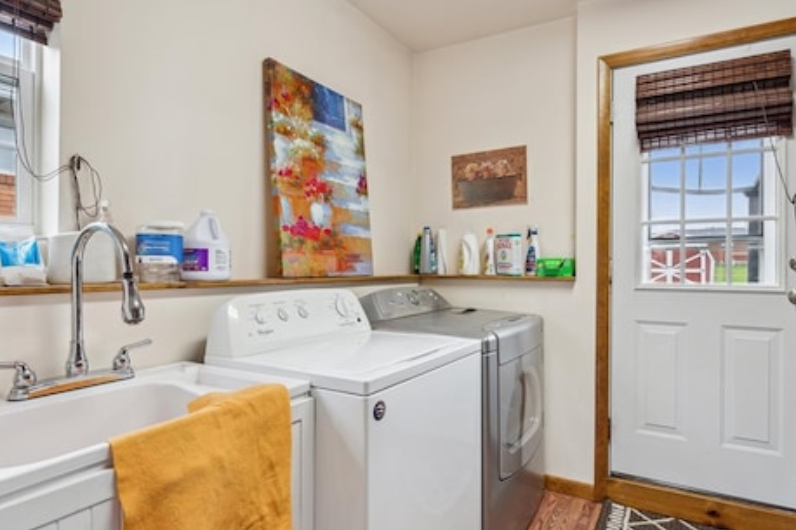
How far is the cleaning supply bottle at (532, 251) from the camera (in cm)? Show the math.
Endpoints: (534, 227), (530, 275)
Physical size ≈ 25.7 cm
Size in the image = √((534 - 530)² + (275 - 227)²) = 48 px
Focal length ≈ 470 px
Distance from the camera = focal length · physical size / size in the image = 470 · 25.7 / 48 = 251.6 cm
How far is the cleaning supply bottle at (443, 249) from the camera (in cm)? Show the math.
Endpoints: (443, 228), (446, 275)
Physical size ≈ 27.2 cm
Size in the image = √((446 - 443)² + (275 - 228)²) = 47 px
Distance from the camera = focal length · physical size / size in the image = 470 · 27.2 / 47 = 272.0 cm
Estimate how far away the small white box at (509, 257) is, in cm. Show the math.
Endpoints: (510, 233), (510, 276)
Physical size ≈ 23.2 cm
Size in the image = 276 - 233 = 43 px
Distance from the camera = focal length · physical size / size in the image = 470 · 23.2 / 43 = 253.6 cm
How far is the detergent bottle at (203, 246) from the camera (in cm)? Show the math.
Endpoints: (206, 211), (205, 281)
Physical size ≈ 23.6 cm
Size in the image = √((206 - 205)² + (281 - 211)²) = 70 px
Distance from the camera = focal length · physical size / size in the image = 470 · 23.6 / 70 = 158.5 cm
